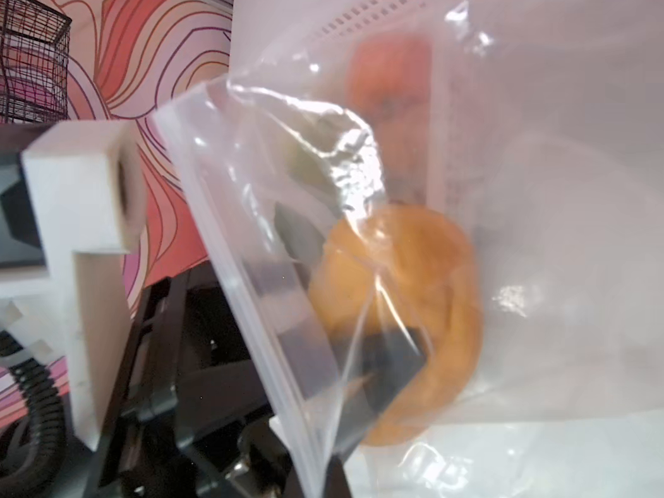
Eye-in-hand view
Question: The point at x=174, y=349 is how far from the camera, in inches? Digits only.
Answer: 6

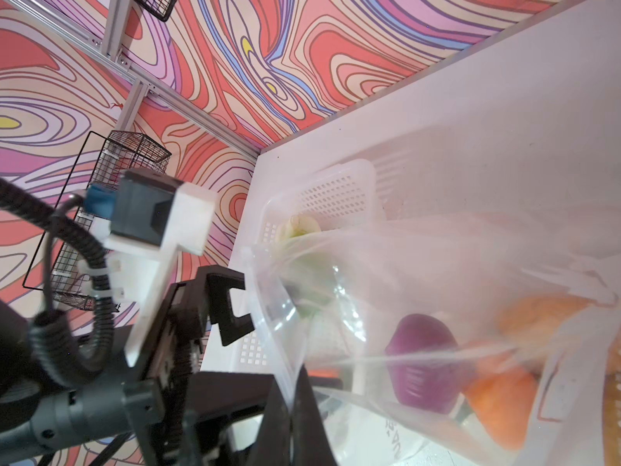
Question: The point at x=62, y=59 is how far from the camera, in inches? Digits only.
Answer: 23

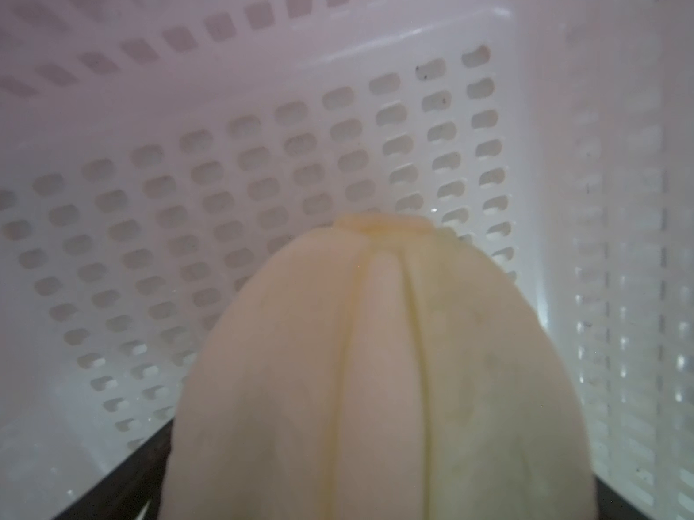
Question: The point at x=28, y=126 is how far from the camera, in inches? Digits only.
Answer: 3

